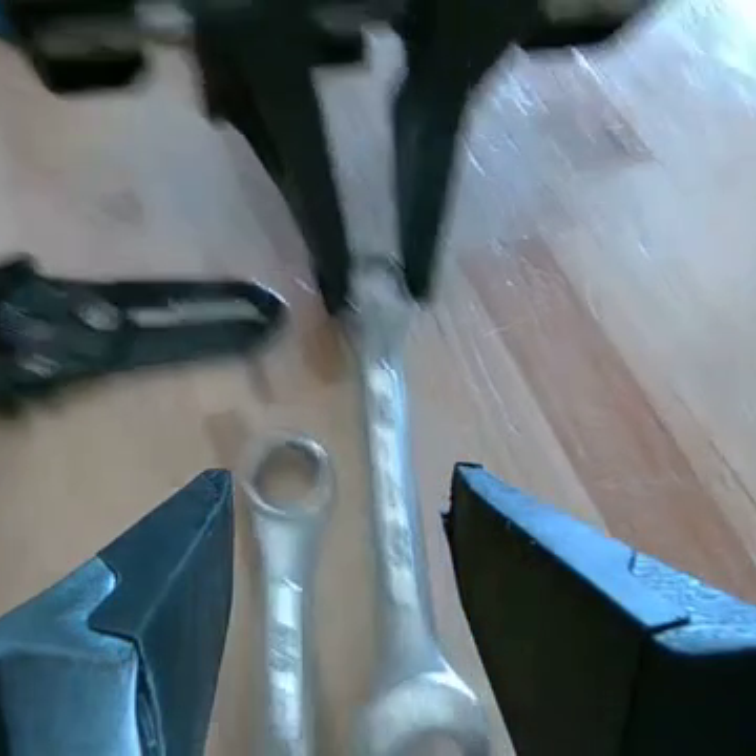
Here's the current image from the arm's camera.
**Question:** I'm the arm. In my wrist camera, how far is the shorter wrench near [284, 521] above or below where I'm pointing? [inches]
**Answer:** down by 1.3

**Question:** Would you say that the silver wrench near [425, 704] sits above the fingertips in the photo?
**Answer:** no

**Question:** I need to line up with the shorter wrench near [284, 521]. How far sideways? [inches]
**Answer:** left by 0.4

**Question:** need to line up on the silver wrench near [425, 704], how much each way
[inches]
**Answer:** right by 0.7; down by 2.2

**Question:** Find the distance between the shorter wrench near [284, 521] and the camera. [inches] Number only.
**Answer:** 6.4

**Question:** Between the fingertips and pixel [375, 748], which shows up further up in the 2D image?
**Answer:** the fingertips

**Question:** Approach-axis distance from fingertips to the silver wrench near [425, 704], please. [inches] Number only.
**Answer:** 0.4

